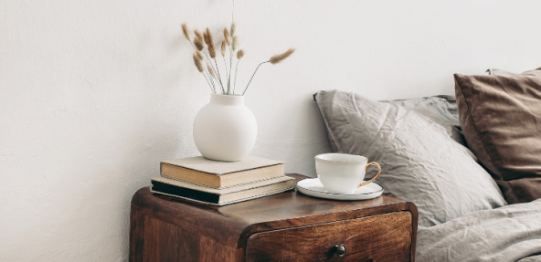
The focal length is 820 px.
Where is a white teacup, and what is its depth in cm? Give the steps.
Position in the image: (343, 172)
Edges: (315, 170), (380, 172)
Size in the image = sqrt((380 - 315)^2 + (172 - 170)^2) = 65 px
Actual size: about 11.3 cm
Distance from the camera = focal length * actual size / size in the image = 820 * 11.3 / 65 = 142.6 cm
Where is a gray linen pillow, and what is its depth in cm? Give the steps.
Position in the image: (410, 156)
Edges: (317, 94), (494, 207)
Size in the image = sqrt((494 - 317)^2 + (207 - 94)^2) = 210 px
Actual size: about 42.7 cm
Distance from the camera = focal length * actual size / size in the image = 820 * 42.7 / 210 = 166.7 cm
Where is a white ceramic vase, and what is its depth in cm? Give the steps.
Position in the image: (225, 129)
Edges: (223, 161), (228, 95)
Size in the image = sqrt((228 - 223)^2 + (161 - 95)^2) = 66 px
Actual size: about 11.7 cm
Distance from the camera = focal length * actual size / size in the image = 820 * 11.7 / 66 = 145.4 cm
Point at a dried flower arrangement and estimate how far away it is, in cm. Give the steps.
Position in the image: (210, 56)
Edges: (184, 36), (279, 62)
Size in the image = sqrt((279 - 184)^2 + (62 - 36)^2) = 98 px
Actual size: about 18.7 cm
Distance from the camera = focal length * actual size / size in the image = 820 * 18.7 / 98 = 156.5 cm
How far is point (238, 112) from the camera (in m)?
1.451
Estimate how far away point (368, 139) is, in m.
1.658
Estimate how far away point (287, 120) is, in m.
1.727
